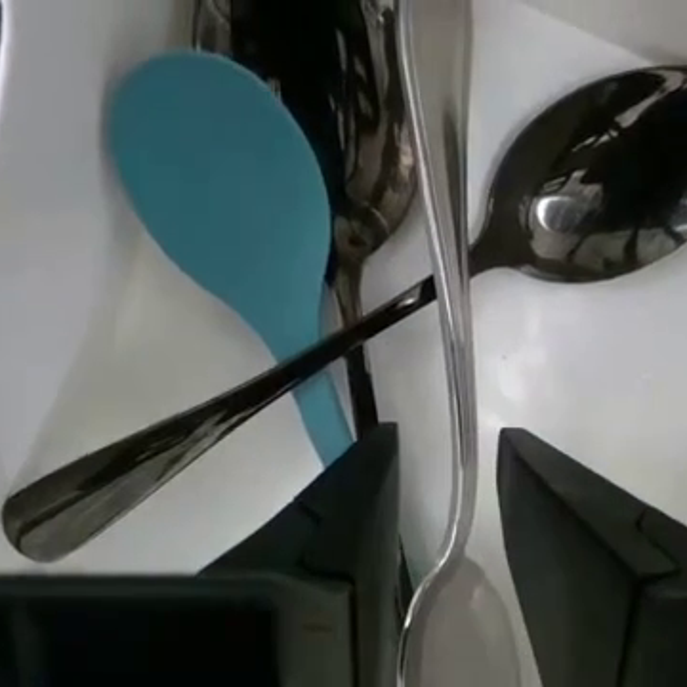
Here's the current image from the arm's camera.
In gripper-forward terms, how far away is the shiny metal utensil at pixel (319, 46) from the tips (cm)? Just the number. 4
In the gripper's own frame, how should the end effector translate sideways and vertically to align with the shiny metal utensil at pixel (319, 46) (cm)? left: 3; up: 7
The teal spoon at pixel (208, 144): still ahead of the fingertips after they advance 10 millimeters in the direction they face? Yes.
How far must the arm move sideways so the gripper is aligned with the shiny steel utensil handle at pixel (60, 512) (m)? left: 0.08
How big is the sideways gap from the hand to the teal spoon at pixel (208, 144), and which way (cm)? left: 4
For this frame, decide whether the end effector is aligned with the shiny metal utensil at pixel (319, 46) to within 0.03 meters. No.
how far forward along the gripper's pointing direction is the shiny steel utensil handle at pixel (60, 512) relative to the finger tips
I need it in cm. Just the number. 1
